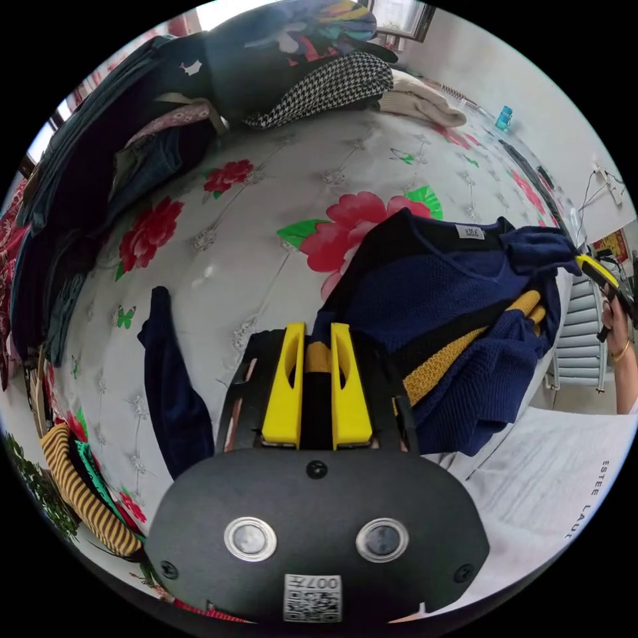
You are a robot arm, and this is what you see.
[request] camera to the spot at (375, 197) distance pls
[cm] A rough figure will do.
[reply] 22 centimetres
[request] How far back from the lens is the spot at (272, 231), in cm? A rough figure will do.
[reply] 21 centimetres
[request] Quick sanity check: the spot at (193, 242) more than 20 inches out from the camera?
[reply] nope
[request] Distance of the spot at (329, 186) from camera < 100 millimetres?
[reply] nope
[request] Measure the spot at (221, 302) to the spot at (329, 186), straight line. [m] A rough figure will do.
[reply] 0.21 metres
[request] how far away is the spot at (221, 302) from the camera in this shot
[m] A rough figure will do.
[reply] 0.20 metres
